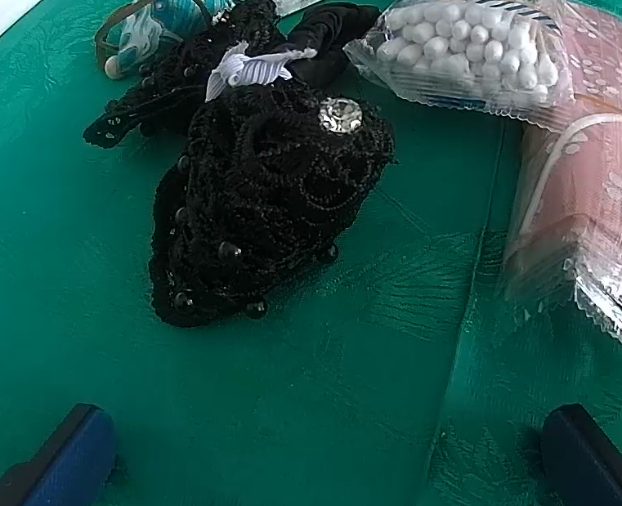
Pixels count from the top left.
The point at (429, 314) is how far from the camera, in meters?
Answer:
0.125 m.
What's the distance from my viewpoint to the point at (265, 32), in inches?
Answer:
5.7 in.
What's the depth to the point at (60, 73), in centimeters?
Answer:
19.3 cm.
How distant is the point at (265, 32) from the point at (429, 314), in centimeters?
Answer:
9.7 cm.
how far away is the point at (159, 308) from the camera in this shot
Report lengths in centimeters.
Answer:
12.2 cm.
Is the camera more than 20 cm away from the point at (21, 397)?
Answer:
No.
